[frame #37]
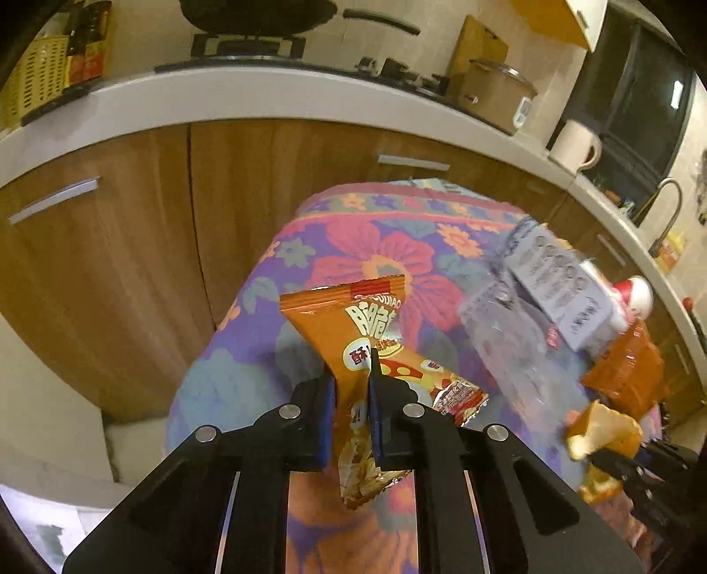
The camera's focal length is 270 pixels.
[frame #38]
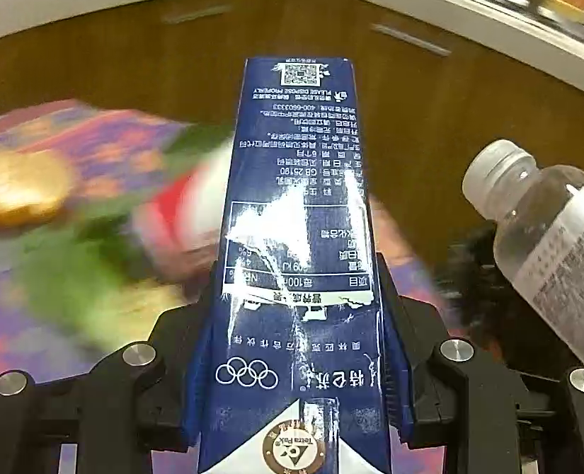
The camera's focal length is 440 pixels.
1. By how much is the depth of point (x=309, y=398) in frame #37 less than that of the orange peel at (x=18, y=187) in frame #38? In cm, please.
16.4 centimeters.
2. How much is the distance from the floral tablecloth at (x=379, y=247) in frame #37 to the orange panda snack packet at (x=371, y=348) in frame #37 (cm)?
Approximately 12.6 centimeters.
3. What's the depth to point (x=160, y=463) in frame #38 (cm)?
Approximately 18.1 centimeters.
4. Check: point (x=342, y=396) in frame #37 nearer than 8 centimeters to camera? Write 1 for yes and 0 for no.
0
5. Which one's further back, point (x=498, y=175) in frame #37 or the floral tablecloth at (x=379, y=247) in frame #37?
Point (x=498, y=175) in frame #37.
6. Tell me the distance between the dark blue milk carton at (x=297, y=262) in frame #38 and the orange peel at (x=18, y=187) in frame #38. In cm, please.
Approximately 24.1 centimeters.
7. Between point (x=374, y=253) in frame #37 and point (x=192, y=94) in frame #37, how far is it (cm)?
Approximately 21.5 centimeters.
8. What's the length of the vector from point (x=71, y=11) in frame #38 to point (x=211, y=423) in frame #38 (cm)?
Approximately 49.9 centimeters.
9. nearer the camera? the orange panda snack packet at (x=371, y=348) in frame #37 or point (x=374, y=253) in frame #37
The orange panda snack packet at (x=371, y=348) in frame #37.
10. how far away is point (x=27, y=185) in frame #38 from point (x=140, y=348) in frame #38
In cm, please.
Approximately 23.2 centimeters.
